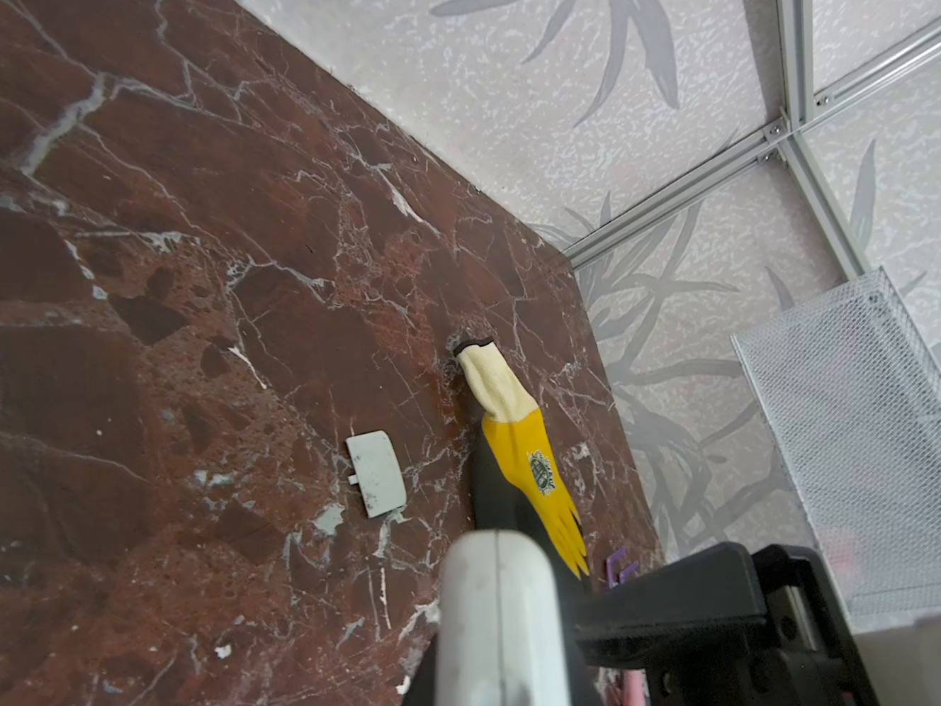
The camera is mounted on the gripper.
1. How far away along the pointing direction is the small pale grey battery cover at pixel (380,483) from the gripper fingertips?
18.7cm
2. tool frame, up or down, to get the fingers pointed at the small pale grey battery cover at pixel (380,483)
down
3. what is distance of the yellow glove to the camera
40.5cm
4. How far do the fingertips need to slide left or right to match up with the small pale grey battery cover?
7.8cm to the left
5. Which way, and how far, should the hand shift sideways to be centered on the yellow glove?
0.8cm to the right
